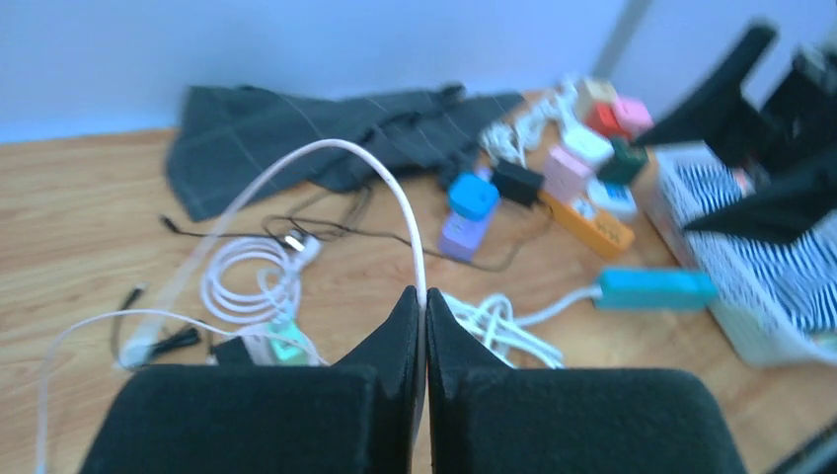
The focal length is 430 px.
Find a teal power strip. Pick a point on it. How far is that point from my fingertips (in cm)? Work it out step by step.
Where the fingertips would meet: at (423, 294), depth ~ 14.9 cm
Teal power strip: at (638, 288), depth ~ 51.7 cm
Ahead = object depth - fingertip depth = 51.7 - 14.9 = 36.8 cm
Right of the fingertips ~ 26.0 cm
Down from the fingertips ~ 3.9 cm
Distance = sqrt(ahead**2 + right**2 + down**2) = sqrt(36.8**2 + 26.0**2 + 3.9**2) = 45.2 cm
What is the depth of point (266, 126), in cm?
60.1
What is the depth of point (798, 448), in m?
0.474
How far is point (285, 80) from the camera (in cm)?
65.7
